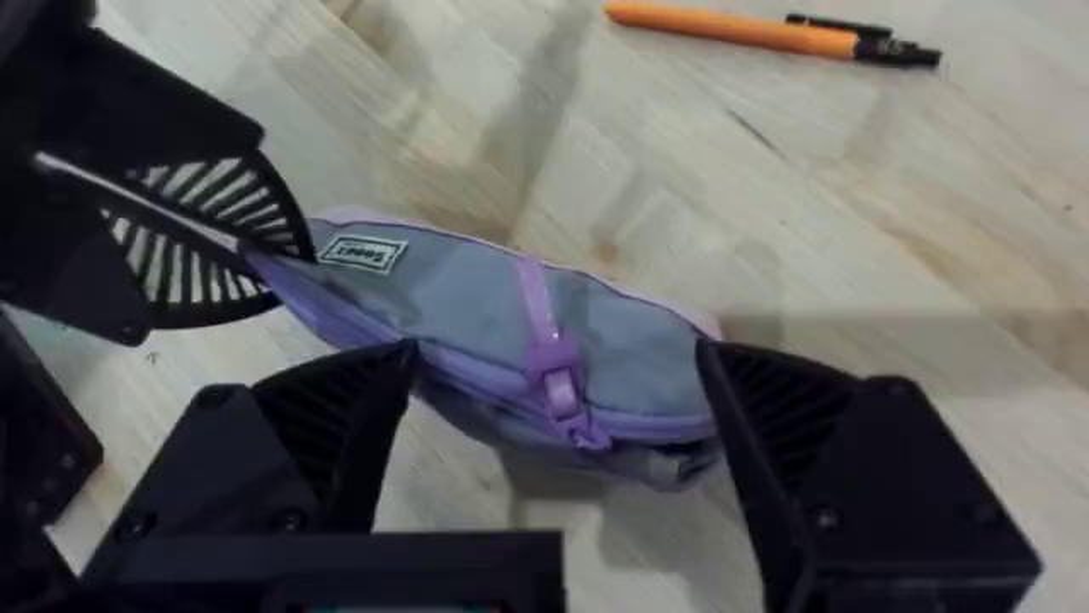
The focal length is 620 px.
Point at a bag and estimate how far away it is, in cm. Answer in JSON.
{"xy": [562, 377], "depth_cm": 19.2}
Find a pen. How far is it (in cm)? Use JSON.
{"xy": [807, 34], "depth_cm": 27.0}
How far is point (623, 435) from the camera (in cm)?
19.4
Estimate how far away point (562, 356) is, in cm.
19.5
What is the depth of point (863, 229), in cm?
26.9
